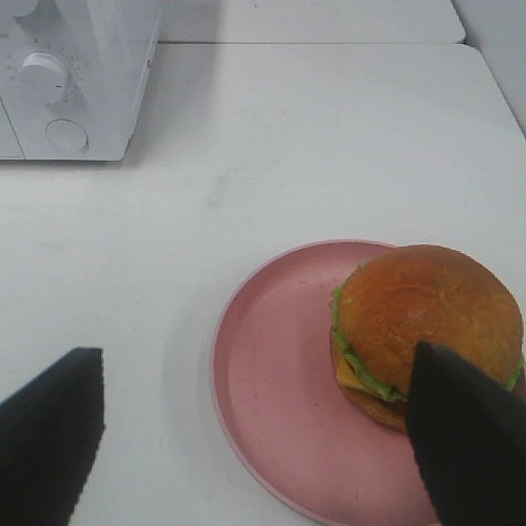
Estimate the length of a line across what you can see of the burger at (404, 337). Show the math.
Physical size: about 11.1 cm
Edge pixels: (334, 363), (514, 299)
Apparent size = sqrt((514 - 334)^2 + (363 - 299)^2) = 191 px
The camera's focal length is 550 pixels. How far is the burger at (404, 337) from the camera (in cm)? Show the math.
Depth = focal length * physical size / apparent size = 550 * 11.1 / 191 = 32.0 cm
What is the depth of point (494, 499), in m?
0.085
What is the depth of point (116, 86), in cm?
48.4
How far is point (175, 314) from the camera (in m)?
0.424
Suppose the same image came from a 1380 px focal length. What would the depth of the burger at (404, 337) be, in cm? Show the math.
Depth = focal length * physical size / apparent size = 1380 * 11.1 / 191 = 80.2 cm
